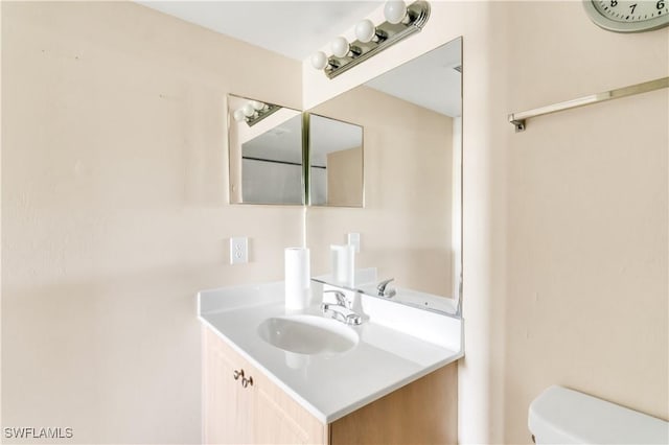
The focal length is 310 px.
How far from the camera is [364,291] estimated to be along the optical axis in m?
1.39

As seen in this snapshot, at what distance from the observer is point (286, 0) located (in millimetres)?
1266

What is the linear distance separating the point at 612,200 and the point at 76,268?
1688 millimetres

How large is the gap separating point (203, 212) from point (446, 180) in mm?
1070

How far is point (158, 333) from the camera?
4.32ft

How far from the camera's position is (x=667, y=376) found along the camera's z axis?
2.14ft

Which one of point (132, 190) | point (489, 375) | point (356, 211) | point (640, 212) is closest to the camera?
point (640, 212)

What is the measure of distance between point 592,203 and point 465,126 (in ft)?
1.39

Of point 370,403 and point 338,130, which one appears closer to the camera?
point 370,403

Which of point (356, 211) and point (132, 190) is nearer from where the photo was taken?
point (132, 190)

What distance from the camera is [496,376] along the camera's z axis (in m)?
0.94

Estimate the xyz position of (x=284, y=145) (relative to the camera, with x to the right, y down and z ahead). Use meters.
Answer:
(-0.28, -0.43, 1.71)

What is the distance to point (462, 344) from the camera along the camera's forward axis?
3.33 feet

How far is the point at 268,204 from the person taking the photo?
1.63 metres

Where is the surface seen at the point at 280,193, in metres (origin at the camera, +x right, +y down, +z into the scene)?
(-0.30, -0.16, 1.68)

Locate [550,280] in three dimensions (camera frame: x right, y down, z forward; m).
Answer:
(0.59, 0.16, 0.83)

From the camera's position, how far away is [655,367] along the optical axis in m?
0.66

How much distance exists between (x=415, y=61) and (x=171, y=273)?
1333 millimetres

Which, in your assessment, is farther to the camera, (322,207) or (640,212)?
(322,207)

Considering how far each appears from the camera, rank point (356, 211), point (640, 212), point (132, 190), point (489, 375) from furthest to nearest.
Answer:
point (356, 211) > point (132, 190) > point (489, 375) > point (640, 212)

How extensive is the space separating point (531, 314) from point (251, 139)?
1.38 meters

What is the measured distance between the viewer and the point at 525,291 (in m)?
0.88

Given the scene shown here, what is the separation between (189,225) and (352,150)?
87 cm
